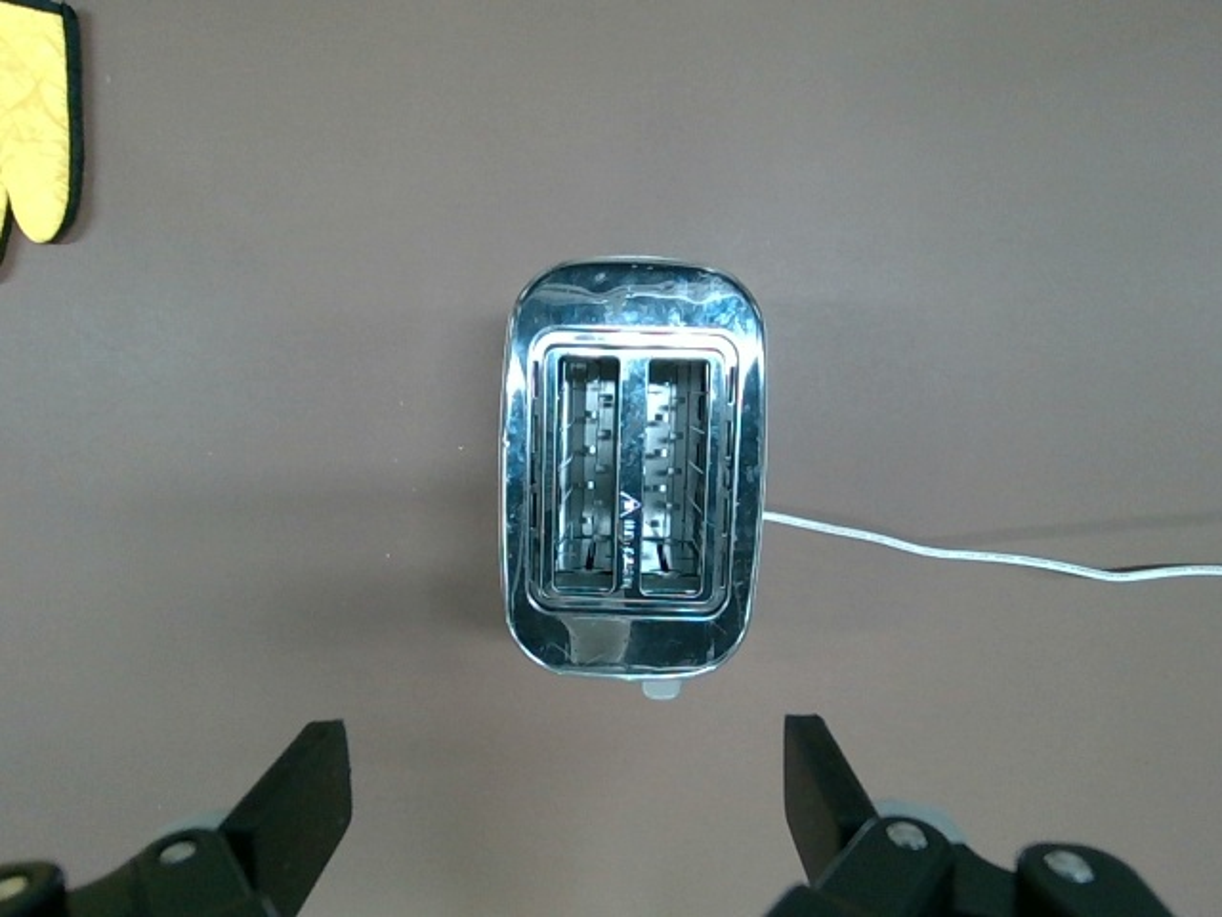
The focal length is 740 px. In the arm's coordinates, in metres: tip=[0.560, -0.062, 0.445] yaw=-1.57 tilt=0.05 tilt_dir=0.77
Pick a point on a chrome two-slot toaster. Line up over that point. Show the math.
Chrome two-slot toaster: at (636, 493)
Going straight down, the gripper lands at: (607, 523)
Error right in the image ≈ 0.018 m
Error up in the image ≈ 0.018 m
Image right, in the arm's axes = (cos(yaw), sin(yaw)) = (cos(-1.57), sin(-1.57)) = (0.001, -1.000)
Image up, in the arm's axes = (-sin(yaw), cos(yaw)) = (1.000, 0.001)
Move = error right * image right + error up * image up = 0.018 * (0.001, -1.000) + 0.018 * (1.000, 0.001) = (0.018, -0.018) m
Target = tip + move = (0.560, -0.062) + (0.018, -0.018) = (0.578, -0.080) m
Distance to move = sqrt(0.018^2 + (-0.018)^2) = 0.025 m
Lined up before the move (within 0.02 m)? 0.025 >= 0.02, so no
